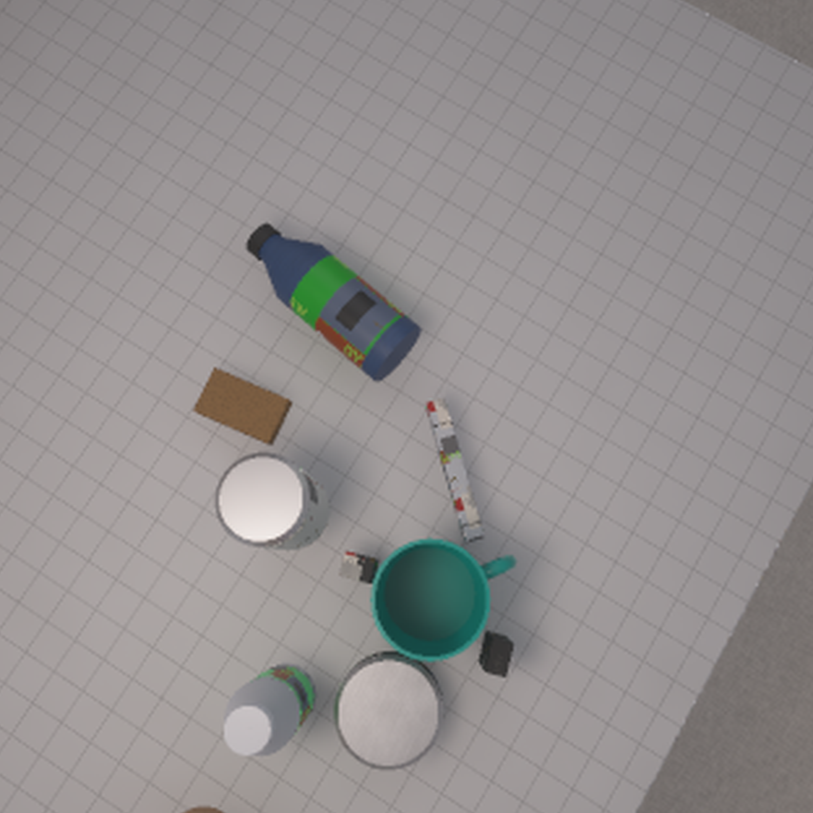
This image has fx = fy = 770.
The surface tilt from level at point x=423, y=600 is 0 deg.
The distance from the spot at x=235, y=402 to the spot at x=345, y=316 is 12.1 cm.
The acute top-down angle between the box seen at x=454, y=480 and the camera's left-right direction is 75 deg.
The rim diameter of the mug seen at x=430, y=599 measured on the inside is 7.7 cm.
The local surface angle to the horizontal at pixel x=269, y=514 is 0 deg.
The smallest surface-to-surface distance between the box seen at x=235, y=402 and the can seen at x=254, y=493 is 2.5 cm.
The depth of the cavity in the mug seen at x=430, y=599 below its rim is 10.7 cm.
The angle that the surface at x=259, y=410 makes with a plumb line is 90 deg.
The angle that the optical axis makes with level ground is 78 deg.
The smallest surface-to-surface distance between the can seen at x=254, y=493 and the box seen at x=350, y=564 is 2.9 cm.
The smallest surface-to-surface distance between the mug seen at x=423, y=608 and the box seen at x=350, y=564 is 0.6 cm.
